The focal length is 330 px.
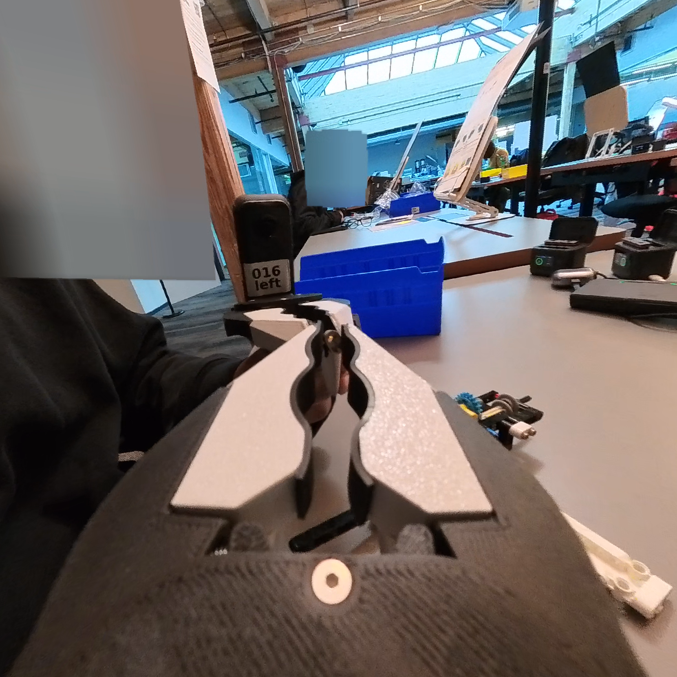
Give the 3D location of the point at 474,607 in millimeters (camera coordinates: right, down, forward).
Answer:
(20, 39, 46)

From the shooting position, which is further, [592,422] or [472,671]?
[592,422]

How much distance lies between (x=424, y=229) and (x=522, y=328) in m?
0.900

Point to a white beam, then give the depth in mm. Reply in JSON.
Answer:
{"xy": [628, 577], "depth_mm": 164}

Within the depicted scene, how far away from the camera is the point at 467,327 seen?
1.558 feet

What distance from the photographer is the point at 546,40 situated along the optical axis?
1229 mm

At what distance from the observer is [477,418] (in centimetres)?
24.0

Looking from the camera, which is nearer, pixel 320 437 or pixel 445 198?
pixel 320 437

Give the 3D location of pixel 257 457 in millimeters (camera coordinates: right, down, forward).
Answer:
(-18, 27, 72)

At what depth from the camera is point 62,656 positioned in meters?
0.043

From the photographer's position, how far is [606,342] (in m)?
0.372

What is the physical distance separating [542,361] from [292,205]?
2.086 meters

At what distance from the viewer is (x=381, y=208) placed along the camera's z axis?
6.861ft

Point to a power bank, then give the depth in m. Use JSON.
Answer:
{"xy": [645, 293], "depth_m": 0.403}

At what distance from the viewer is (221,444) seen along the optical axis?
0.248ft

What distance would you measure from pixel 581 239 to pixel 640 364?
1.121 ft

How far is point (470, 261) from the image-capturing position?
709 millimetres

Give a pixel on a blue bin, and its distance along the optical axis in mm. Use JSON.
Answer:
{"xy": [370, 289], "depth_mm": 455}

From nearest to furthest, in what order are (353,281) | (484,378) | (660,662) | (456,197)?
1. (660,662)
2. (484,378)
3. (353,281)
4. (456,197)

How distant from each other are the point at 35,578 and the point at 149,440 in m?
0.177
